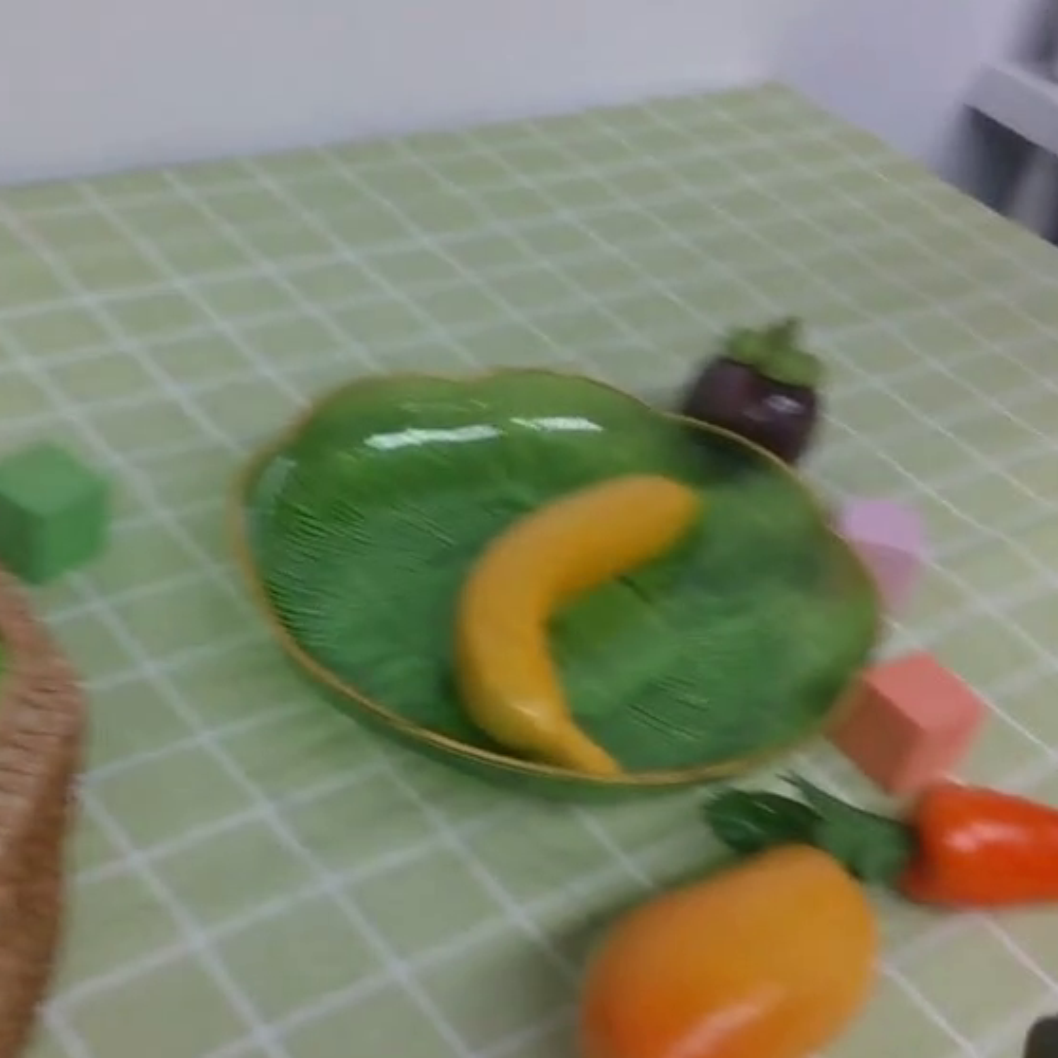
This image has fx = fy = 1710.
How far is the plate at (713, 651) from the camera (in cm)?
65.5
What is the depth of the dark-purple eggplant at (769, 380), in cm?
70.2
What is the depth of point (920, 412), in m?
0.89
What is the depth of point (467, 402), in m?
0.71
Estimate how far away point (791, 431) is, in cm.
70.5
